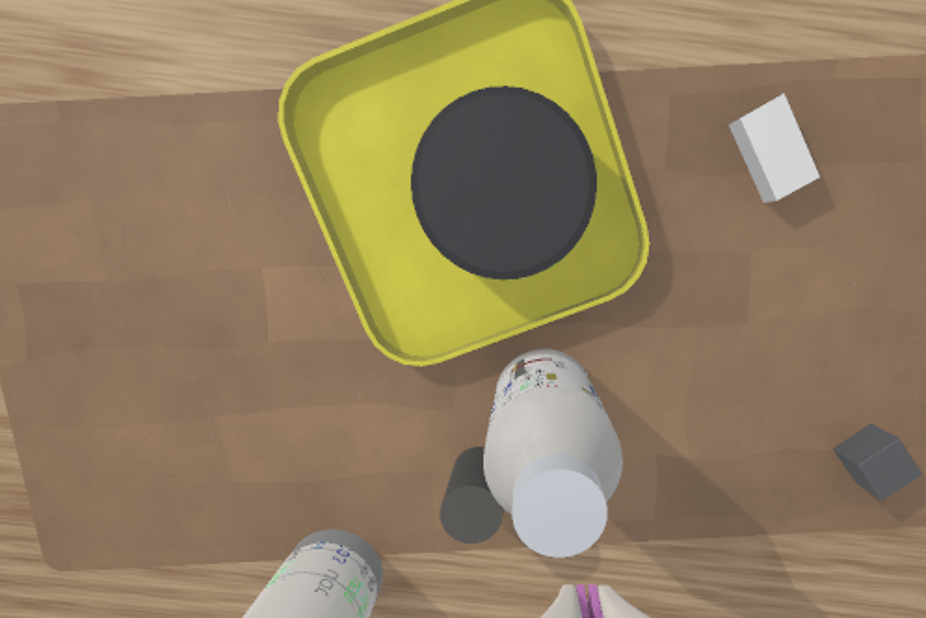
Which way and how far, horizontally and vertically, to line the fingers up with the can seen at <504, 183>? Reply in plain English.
1.1 inches to the left and 5.1 inches up, then it's aligned.

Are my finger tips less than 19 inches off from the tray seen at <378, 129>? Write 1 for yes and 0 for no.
1

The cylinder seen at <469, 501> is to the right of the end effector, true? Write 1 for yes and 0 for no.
0

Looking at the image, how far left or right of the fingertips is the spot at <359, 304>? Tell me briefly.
That's 4.0 inches to the left.

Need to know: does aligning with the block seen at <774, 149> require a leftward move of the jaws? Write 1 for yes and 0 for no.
0

